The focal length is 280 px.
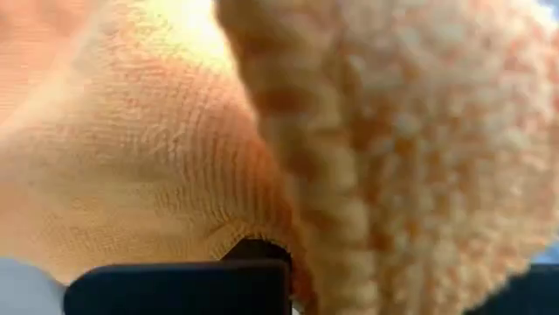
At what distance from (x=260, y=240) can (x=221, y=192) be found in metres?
0.02

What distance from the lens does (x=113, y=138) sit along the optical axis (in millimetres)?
80

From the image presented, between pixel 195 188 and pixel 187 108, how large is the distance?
0.02 m

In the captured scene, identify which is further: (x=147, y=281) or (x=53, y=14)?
(x=53, y=14)

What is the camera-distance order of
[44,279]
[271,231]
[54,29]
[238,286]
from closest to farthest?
[238,286]
[271,231]
[54,29]
[44,279]

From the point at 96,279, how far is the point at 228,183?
42mm

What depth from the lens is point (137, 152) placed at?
0.08 m

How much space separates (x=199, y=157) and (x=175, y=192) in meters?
0.01

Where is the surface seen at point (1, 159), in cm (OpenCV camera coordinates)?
(-8.4, 0.1, 8.4)

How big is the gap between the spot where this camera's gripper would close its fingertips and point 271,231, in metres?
0.04

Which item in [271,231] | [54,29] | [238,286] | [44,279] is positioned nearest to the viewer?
[238,286]

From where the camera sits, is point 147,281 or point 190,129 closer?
point 147,281

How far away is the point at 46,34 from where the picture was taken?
10.0 cm

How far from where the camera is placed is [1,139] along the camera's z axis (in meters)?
0.09

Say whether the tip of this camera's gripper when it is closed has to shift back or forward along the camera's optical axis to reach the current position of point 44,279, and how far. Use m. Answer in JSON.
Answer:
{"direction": "forward", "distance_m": 0.034}

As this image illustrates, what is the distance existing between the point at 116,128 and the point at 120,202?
0.02m

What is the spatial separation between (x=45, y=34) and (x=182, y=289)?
0.11 m

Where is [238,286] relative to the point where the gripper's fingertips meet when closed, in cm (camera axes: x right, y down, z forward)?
(-1.6, -0.2, -7.4)

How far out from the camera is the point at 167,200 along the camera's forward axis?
8.1 centimetres

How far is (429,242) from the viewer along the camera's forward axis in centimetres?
6.1

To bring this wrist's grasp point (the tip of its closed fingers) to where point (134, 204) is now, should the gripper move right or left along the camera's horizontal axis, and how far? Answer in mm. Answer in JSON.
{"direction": "left", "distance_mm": 53}

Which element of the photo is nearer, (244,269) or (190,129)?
(244,269)

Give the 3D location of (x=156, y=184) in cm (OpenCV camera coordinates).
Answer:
(-3.5, 0.8, 8.0)

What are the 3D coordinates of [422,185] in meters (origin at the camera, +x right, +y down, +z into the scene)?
(0.031, 0.006, 0.061)

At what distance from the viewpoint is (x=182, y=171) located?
3.07 inches

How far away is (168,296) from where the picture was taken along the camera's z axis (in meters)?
0.04

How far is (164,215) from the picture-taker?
0.271 ft
